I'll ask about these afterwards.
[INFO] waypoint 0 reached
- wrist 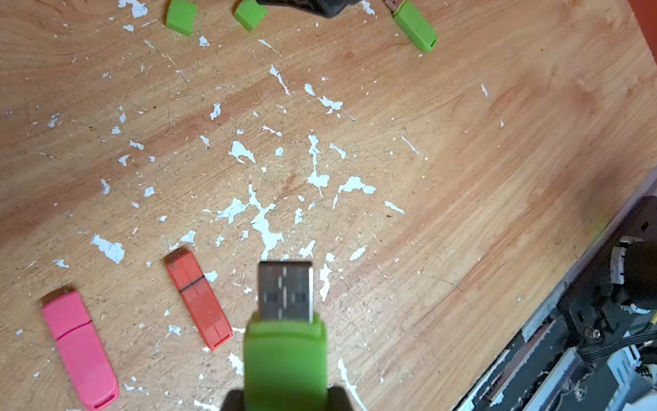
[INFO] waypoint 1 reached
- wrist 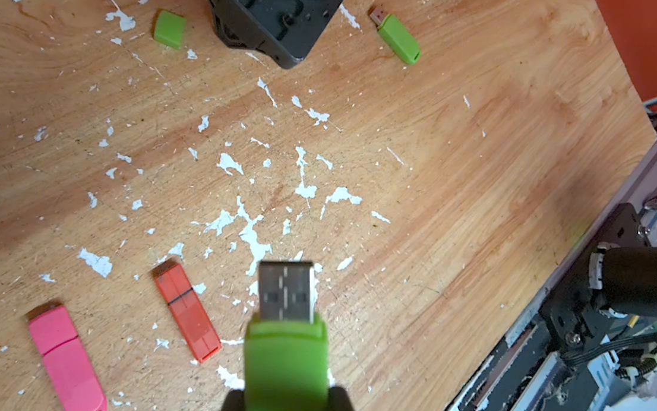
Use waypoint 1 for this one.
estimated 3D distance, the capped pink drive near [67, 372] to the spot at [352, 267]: 0.189 meters
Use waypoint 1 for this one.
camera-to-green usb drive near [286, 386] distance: 0.087 meters
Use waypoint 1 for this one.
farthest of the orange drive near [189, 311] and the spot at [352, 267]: The spot at [352, 267]
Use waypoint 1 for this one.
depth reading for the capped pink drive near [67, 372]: 0.199 meters
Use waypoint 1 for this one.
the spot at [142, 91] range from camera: 0.237 meters
